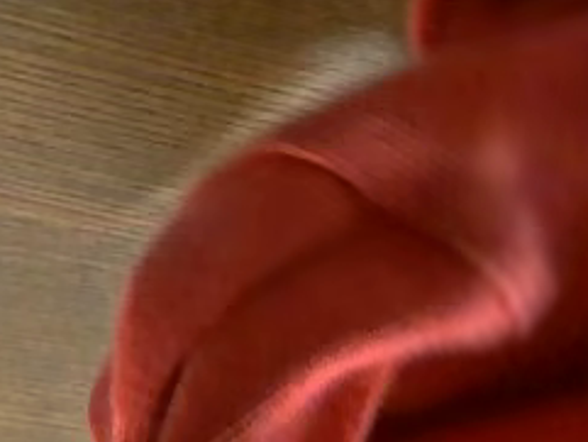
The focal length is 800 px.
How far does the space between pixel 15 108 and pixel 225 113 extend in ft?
0.146

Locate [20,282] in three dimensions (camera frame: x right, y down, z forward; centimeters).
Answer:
(-6.6, 1.5, 18.4)

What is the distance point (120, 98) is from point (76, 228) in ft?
0.113

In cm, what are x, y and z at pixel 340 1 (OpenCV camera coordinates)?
(0.9, -4.3, 15.9)

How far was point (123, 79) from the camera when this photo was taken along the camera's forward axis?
16.0 centimetres

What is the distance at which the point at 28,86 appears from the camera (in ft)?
0.518

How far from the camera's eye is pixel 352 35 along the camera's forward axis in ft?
0.537

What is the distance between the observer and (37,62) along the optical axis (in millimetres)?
155

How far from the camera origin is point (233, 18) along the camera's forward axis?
15.7 centimetres

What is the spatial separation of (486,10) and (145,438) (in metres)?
0.110

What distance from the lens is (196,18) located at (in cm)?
15.6

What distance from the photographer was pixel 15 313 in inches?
7.44

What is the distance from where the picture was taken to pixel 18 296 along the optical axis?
18.6 cm

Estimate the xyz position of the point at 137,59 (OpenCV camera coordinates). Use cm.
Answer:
(-3.2, -3.3, 15.9)

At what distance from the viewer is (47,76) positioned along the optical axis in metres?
0.157
